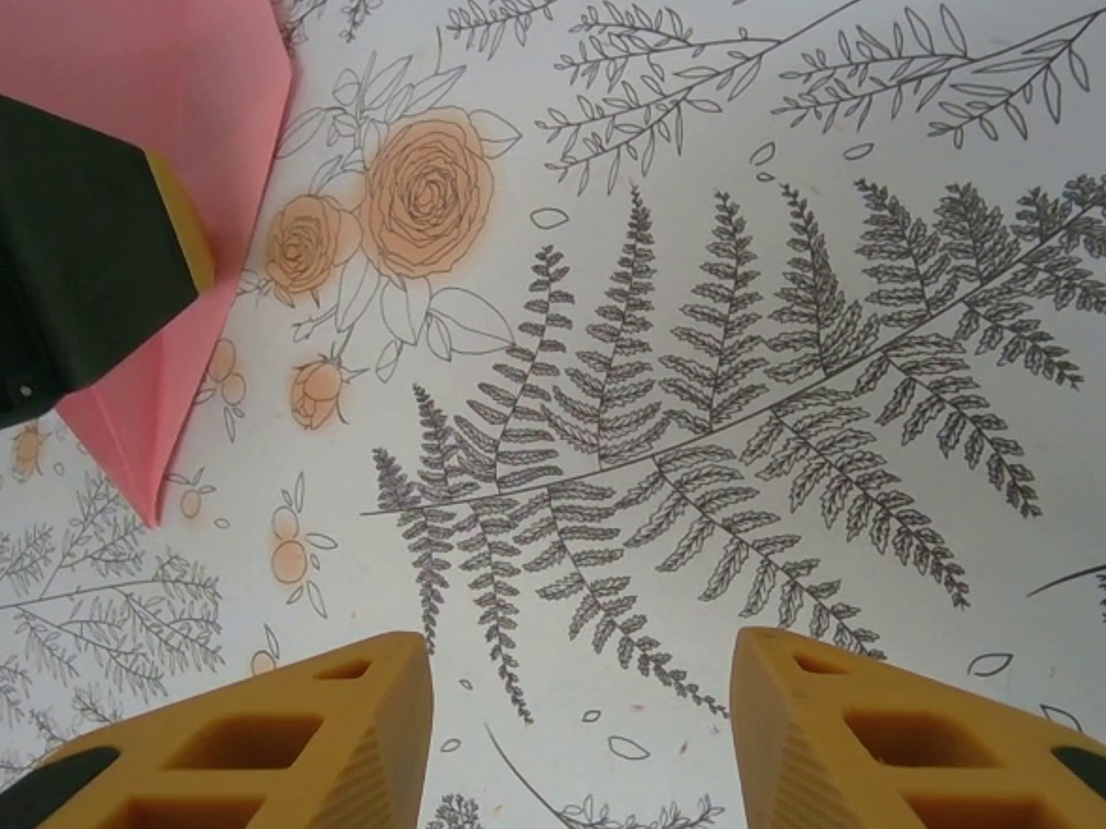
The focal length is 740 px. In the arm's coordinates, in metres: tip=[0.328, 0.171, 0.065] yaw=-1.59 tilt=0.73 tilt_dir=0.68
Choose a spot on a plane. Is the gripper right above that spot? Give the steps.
Plane: at (162, 81)
Going straight down, the gripper lands at: (717, 599)
Error right in the picture ≈ -0.167 m
Error up in the picture ≈ 0.140 m
Picture right, in the arm's axes = (cos(yaw), sin(yaw)) = (cos(-1.59), sin(-1.59)) = (-0.019, -1.000)
Picture up, in the arm's axes = (-sin(yaw), cos(yaw)) = (1.000, -0.019)
Move = error right · picture right + error up · picture up = -0.167 · (-0.019, -1.000) + 0.140 · (1.000, -0.019) = (0.143, 0.164) m
New position = tip + move = (0.328, 0.171) + (0.143, 0.164) = (0.471, 0.335) m
Length of the move = √(0.143² + 0.164²) = 0.218 m
Lined up (within 0.02 m)? 0.218 ≥ 0.02, so no
